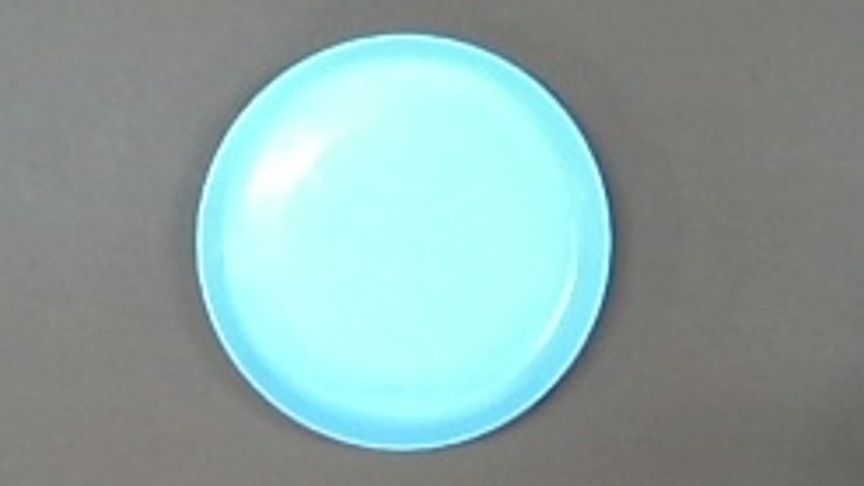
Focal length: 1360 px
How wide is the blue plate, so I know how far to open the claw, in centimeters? 18.5 cm
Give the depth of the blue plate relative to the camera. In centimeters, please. 61.8 cm
